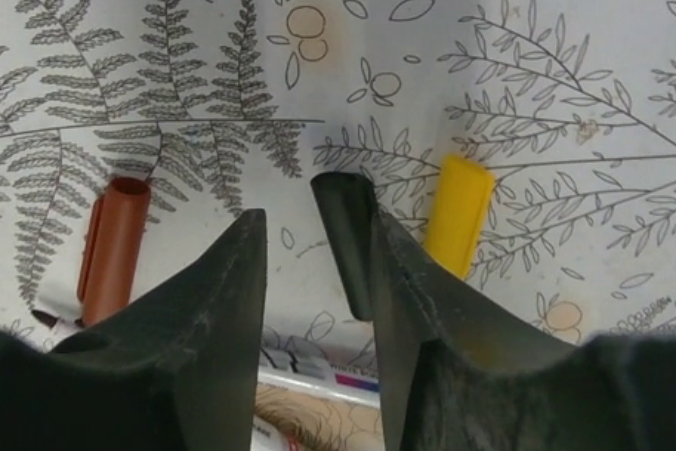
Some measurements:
[request] Is the red-brown cap at (113, 244) inside the sphere of radius 3 centimetres centered on the gripper fingertips?
[reply] No.
[request] In the camera's frame, what displacement brings the red-brown cap at (113, 244) to where the yellow cap at (459, 212) is? Give left/right, up/down and forward/back.
[reply] Right: 8.5 centimetres, up: 0.8 centimetres, back: 0.0 centimetres.
[request] Consider the yellow cap at (459, 212). Is the black cap at (342, 229) to its right or its left in the image?
[reply] Left.
